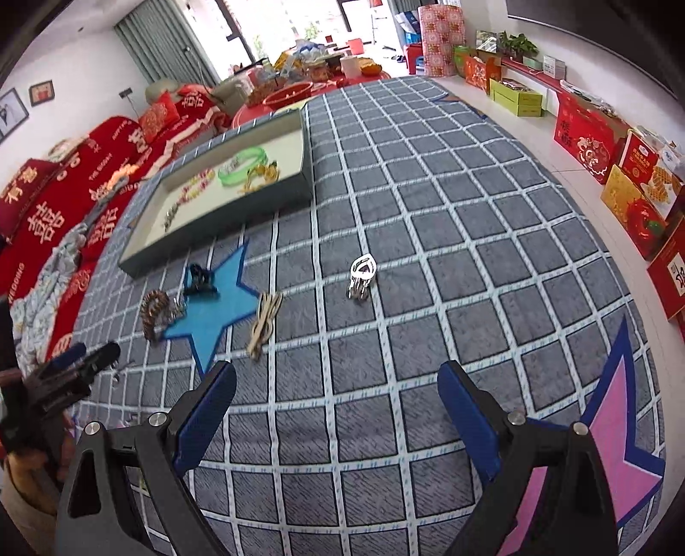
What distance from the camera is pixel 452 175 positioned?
214 millimetres

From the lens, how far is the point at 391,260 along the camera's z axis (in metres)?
0.188

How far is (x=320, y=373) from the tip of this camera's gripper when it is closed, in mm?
37

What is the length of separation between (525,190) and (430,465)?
232 mm

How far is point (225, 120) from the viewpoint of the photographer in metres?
1.903

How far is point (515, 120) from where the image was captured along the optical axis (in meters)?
1.098

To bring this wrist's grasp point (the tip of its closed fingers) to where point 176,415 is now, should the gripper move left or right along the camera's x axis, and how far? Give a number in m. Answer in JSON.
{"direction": "left", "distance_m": 0.054}

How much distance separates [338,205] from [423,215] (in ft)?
0.255

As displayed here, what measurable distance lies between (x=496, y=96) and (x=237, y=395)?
215.0 centimetres

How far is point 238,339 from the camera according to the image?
0.192 meters

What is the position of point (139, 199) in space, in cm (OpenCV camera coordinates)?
(-47.3, -22.4, 47.6)

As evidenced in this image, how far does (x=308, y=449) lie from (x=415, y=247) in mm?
156

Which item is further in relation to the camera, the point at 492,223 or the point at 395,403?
the point at 492,223

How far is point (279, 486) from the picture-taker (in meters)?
0.128

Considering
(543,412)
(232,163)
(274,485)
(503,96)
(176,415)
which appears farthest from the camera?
(503,96)

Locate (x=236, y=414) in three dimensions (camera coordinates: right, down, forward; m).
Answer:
(-0.069, 0.085, 0.161)

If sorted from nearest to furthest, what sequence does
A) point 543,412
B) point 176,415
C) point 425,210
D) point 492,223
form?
point 176,415
point 543,412
point 492,223
point 425,210

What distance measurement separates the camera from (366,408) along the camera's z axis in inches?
5.56

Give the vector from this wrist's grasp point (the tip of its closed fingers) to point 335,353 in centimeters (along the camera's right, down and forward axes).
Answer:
(-0.1, 0.3, 3.6)

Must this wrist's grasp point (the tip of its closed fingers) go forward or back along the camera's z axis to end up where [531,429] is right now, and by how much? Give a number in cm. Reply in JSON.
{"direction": "back", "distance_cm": 7.3}

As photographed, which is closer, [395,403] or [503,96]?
[395,403]

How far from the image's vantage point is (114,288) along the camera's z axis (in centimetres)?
31.1

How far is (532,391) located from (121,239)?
2.103ft

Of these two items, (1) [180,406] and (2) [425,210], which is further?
(2) [425,210]

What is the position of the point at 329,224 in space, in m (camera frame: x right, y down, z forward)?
(-0.006, -0.058, 0.223)

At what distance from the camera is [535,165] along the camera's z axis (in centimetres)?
18.7

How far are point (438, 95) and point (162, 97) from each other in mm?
2347
